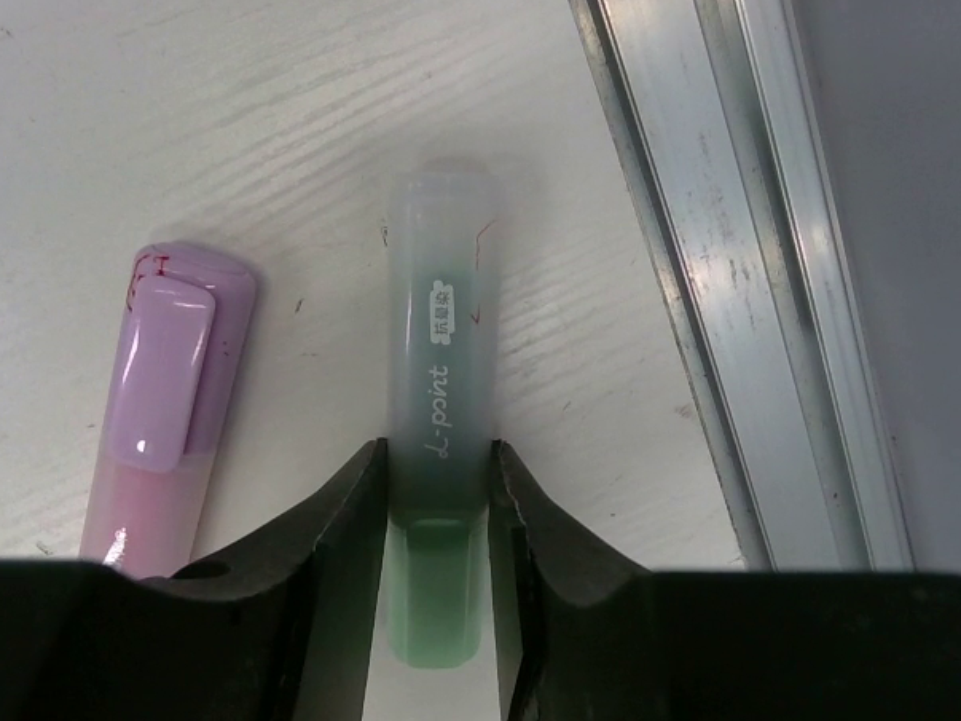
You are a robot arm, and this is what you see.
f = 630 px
Input: gap between jaw tips and the pink highlighter located at x=190, y=295?
Output: ~65 mm
Input: Moving forward 10 mm along where it's aimed, does the hand stay short of the green highlighter located at x=442, y=211?
Output: yes
